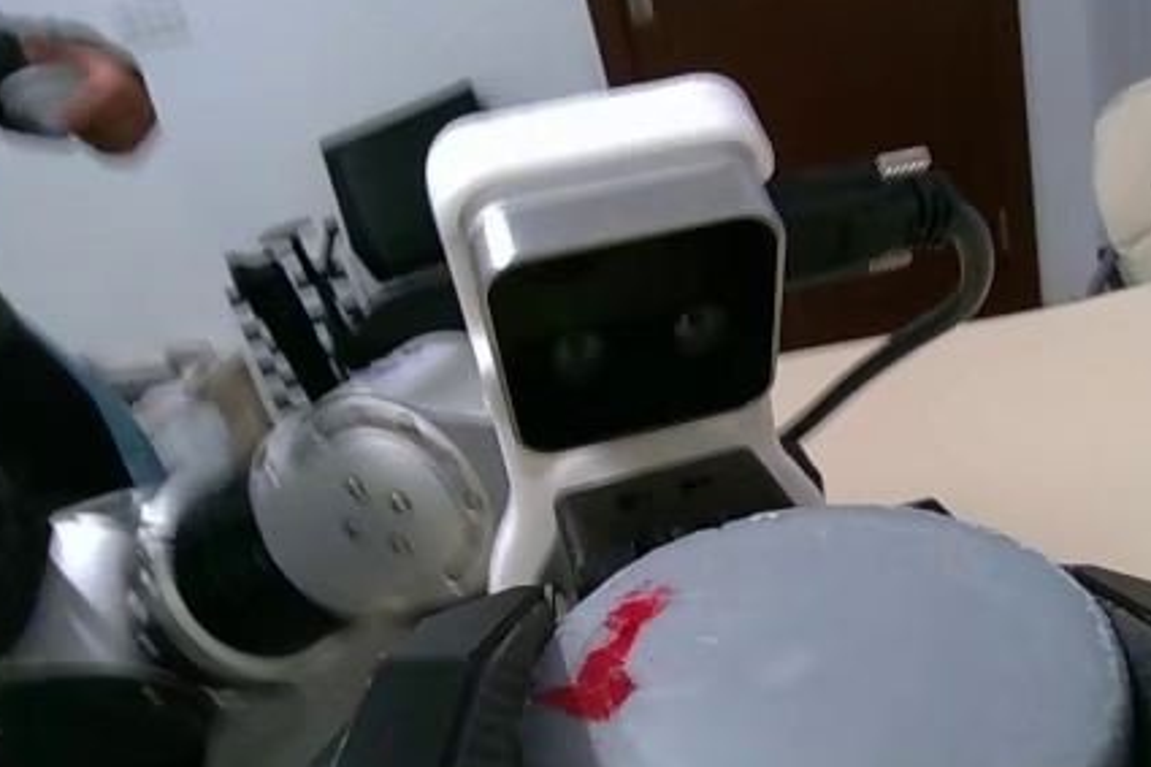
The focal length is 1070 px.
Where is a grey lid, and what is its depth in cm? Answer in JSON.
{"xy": [827, 762], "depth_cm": 7.9}
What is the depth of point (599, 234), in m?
0.139
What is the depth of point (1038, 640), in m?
0.084
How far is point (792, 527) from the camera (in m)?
0.104
